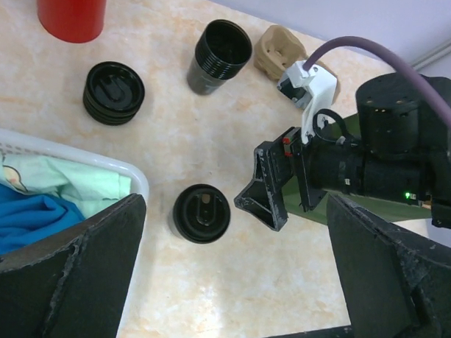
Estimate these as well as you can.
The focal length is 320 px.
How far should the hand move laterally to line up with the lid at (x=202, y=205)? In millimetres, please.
Should be 48 mm left.
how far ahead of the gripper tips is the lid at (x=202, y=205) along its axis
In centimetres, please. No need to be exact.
That'd be 17 cm.
